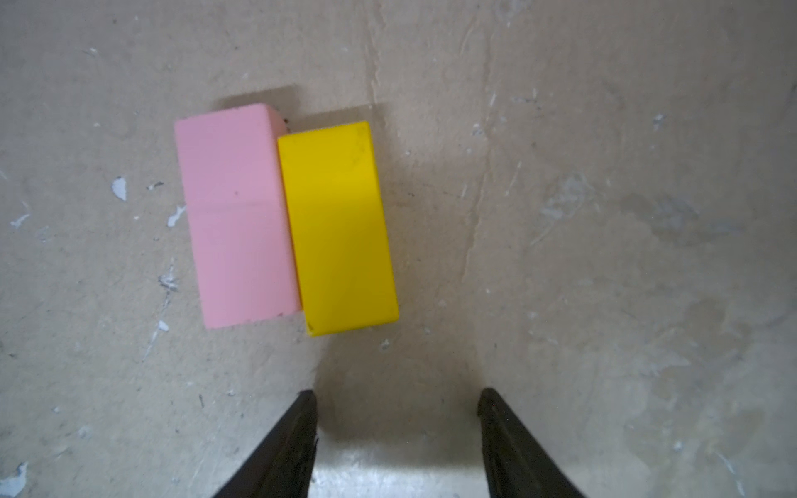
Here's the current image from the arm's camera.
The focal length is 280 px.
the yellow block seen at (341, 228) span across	1.1 in
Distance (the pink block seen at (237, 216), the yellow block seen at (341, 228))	1.3 in
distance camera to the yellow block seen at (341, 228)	3.4 in
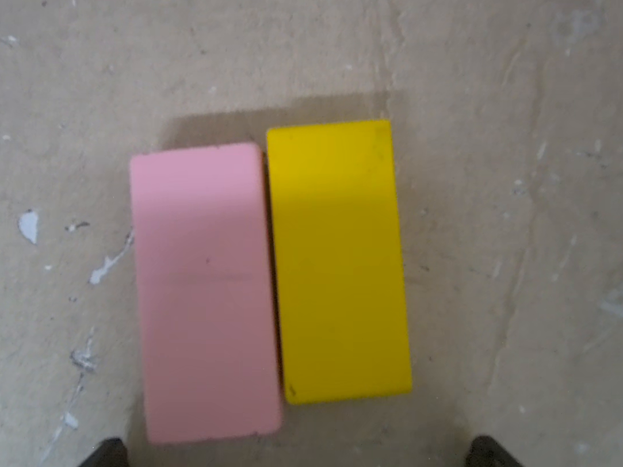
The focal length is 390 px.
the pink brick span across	1.2 in
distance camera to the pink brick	3.4 in
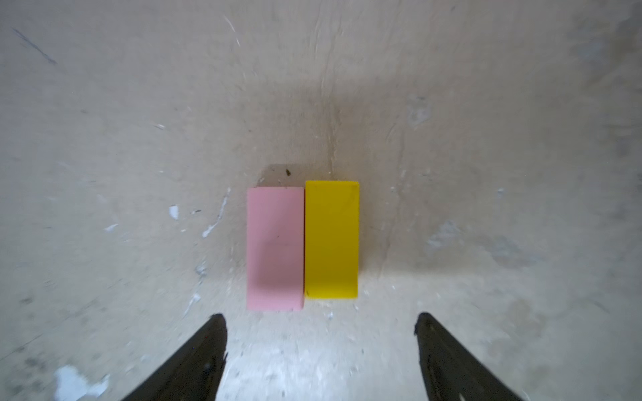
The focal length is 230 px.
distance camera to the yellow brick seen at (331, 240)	4.6 in
